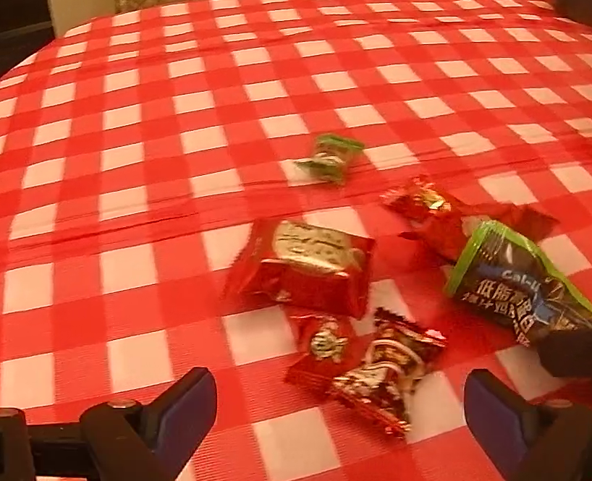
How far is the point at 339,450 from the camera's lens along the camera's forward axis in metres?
0.195

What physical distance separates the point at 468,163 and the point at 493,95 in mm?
106

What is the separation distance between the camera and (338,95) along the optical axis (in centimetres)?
39.1

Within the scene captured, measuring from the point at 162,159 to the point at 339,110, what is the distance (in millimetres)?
129

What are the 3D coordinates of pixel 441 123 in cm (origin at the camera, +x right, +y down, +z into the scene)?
(10.1, -8.2, 36.1)

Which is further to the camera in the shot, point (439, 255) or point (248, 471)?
point (439, 255)

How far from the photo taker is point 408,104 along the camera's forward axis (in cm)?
38.4

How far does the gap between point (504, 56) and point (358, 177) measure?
24.2 centimetres

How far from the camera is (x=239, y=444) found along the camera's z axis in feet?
0.651

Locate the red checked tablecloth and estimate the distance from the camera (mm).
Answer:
(67, 165), 335 mm

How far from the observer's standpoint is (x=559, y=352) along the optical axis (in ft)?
0.608

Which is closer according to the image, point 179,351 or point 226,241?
point 179,351

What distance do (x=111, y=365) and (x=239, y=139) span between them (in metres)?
0.179

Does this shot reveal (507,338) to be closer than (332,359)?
No

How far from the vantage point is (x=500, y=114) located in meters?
0.370

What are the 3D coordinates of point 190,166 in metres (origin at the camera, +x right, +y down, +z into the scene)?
(-0.065, -0.045, 0.327)

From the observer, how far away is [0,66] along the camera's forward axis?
7.435 feet

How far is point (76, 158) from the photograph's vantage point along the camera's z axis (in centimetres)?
34.0
